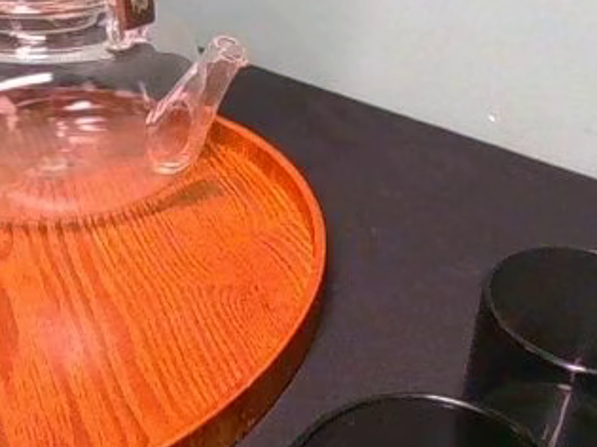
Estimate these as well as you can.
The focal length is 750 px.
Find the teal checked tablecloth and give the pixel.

I don't see any teal checked tablecloth in this image.

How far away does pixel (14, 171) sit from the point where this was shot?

32.3 cm

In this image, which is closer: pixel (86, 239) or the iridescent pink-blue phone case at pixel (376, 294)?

This image doesn't seem to have an iridescent pink-blue phone case in it.

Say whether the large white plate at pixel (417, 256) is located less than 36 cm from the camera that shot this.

I'd need a view that shows the large white plate, and this one doesn't.

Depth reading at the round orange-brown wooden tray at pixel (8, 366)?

26.5 cm

